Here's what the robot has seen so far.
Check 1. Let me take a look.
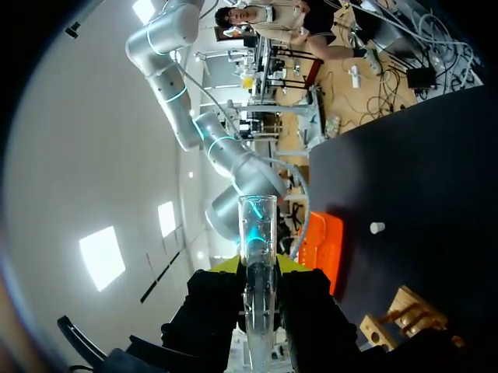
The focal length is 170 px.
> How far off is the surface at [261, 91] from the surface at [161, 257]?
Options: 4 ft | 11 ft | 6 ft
11 ft
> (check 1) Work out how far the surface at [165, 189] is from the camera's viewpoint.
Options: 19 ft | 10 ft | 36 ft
10 ft
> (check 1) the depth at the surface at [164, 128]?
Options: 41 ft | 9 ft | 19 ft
9 ft
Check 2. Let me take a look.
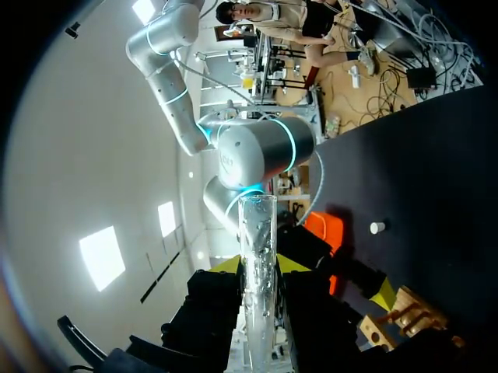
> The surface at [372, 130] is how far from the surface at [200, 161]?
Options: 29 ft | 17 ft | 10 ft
17 ft
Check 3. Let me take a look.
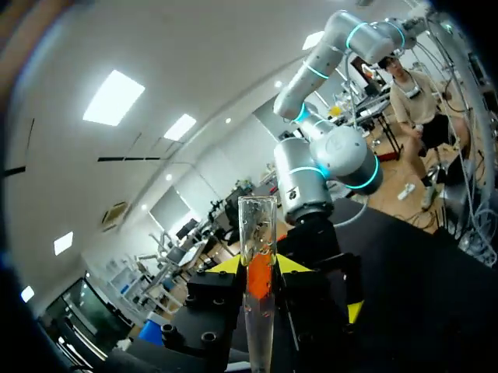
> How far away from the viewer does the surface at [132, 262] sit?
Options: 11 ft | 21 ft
11 ft
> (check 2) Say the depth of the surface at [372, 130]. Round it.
1 ft
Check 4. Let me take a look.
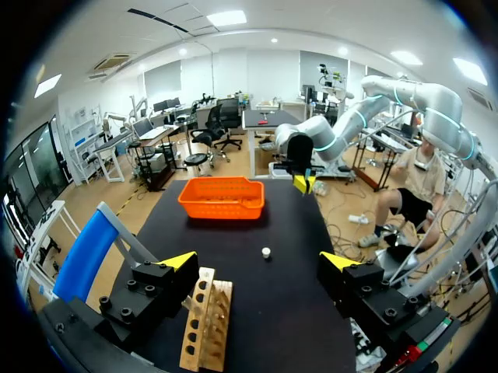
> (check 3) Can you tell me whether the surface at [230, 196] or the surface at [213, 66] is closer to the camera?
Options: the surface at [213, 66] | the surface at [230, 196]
the surface at [213, 66]
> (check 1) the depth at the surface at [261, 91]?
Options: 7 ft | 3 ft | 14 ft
7 ft
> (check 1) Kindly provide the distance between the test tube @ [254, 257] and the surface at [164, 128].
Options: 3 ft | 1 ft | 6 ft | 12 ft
12 ft
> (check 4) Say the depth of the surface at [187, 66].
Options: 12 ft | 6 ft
12 ft
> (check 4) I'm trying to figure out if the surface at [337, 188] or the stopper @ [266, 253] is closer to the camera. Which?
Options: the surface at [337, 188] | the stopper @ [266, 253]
the stopper @ [266, 253]
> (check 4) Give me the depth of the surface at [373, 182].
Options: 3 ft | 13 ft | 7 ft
7 ft
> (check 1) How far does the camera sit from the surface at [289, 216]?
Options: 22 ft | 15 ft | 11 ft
11 ft
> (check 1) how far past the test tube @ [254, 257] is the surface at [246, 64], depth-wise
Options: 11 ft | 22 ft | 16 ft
11 ft
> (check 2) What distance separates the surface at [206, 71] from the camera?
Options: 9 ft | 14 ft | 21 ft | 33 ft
14 ft
